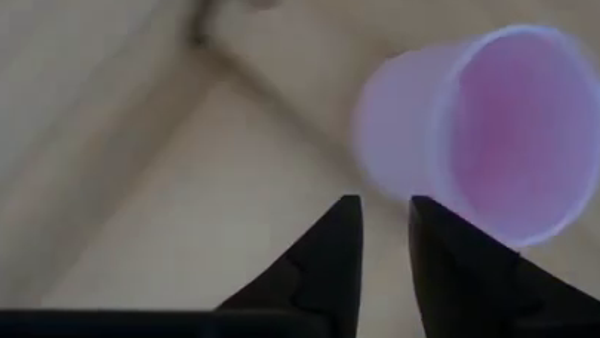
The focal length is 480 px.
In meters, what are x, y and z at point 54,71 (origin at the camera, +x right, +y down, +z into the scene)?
(-0.120, -0.048, 0.243)

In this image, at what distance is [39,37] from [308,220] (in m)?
0.17

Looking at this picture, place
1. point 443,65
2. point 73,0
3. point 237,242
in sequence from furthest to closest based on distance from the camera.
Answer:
point 237,242
point 73,0
point 443,65

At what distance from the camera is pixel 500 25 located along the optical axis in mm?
274

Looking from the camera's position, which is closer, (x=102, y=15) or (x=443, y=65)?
(x=443, y=65)

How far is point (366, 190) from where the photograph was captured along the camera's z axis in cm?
30.3

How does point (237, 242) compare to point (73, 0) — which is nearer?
point (73, 0)

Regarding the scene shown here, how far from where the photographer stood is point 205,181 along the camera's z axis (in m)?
0.27

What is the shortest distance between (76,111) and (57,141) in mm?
17

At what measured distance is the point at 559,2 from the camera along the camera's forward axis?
286mm

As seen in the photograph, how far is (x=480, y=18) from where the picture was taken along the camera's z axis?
0.883 feet

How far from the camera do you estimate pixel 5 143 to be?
0.791ft

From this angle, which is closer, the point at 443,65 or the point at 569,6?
the point at 443,65

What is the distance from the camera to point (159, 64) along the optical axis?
257 millimetres

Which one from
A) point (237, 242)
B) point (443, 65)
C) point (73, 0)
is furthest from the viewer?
point (237, 242)

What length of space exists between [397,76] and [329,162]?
3.47 inches

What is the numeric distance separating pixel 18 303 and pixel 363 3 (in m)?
0.23

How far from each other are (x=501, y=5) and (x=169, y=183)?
0.22m

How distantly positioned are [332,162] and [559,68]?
14.1cm

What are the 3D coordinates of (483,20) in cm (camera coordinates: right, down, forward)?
(10.9, -8.8, 27.0)

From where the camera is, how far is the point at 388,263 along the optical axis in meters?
0.32

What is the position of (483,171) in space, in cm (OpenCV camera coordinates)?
(9.2, 0.1, 23.3)

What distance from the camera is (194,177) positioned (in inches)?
10.65
